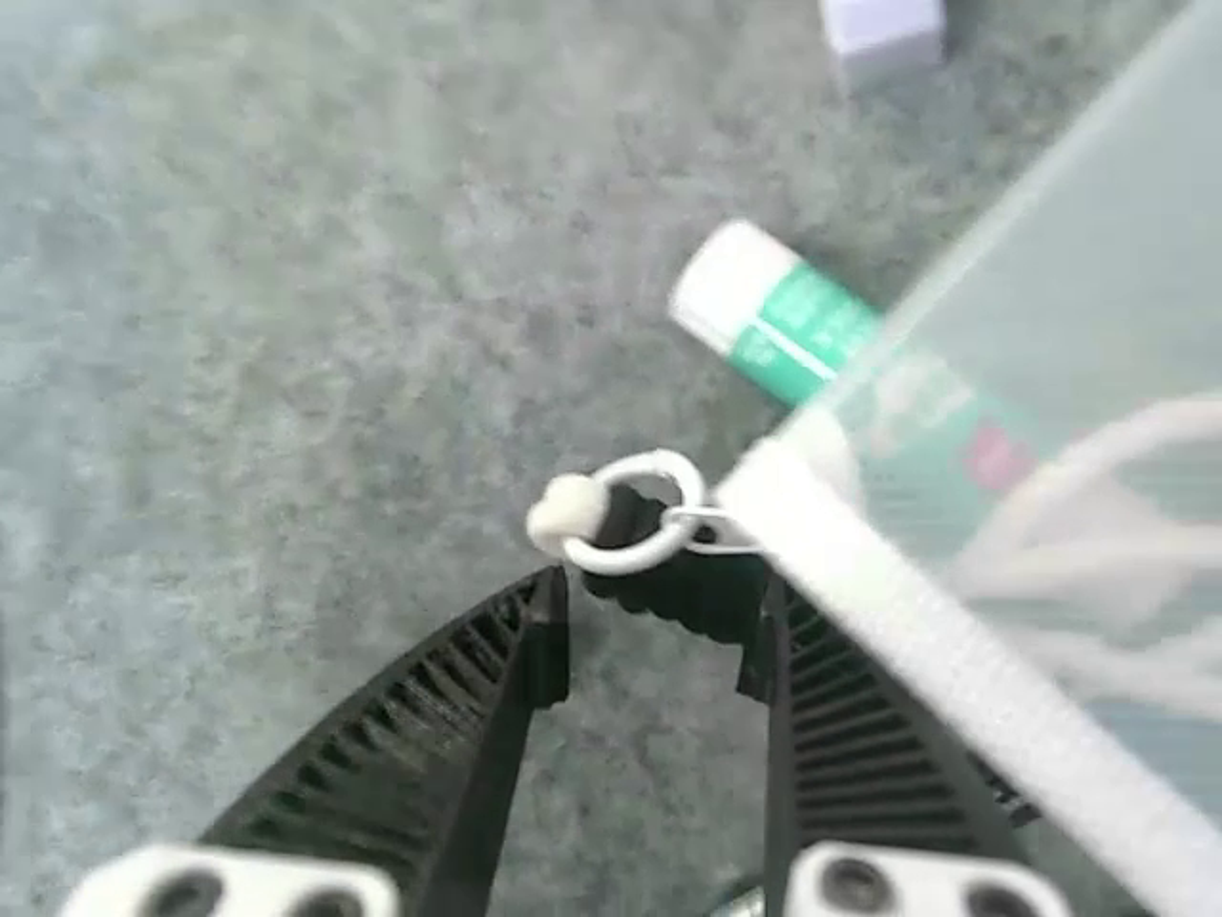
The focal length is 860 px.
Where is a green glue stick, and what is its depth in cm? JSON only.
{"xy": [783, 323], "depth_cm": 14.5}
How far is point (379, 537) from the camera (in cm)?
18.4
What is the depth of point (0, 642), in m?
0.215
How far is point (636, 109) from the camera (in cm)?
17.4
